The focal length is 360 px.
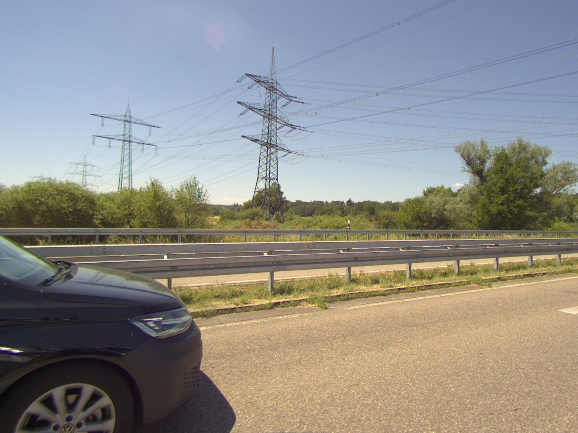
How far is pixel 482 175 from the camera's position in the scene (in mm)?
57876

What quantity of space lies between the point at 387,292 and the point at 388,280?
458 millimetres

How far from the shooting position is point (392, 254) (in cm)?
853

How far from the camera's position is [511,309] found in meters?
6.05

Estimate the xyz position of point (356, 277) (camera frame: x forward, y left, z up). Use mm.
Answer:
(8381, -1660, -1390)

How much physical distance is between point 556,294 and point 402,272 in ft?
10.8

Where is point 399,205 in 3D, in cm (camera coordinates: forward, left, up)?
(5783, -1845, 172)

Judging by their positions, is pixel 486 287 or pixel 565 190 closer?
pixel 486 287

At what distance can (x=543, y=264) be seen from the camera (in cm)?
1119

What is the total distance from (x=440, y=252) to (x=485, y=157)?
57.3m

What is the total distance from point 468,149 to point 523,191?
34.3ft

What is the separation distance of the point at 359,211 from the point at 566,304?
58116mm

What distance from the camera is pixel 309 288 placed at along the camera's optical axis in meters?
7.19

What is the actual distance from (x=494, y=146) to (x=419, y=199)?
1353cm

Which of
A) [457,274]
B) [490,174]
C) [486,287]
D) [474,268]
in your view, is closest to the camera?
[486,287]

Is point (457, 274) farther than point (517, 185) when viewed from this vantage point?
No

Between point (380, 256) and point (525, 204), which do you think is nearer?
point (380, 256)

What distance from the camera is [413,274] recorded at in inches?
366

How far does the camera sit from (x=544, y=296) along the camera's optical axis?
23.5 ft

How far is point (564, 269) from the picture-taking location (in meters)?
11.3

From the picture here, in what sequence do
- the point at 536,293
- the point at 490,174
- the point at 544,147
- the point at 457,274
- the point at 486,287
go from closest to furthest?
the point at 536,293 → the point at 486,287 → the point at 457,274 → the point at 490,174 → the point at 544,147

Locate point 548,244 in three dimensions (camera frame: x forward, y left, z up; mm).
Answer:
(12229, -9095, -949)

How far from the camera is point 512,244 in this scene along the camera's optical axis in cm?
1109
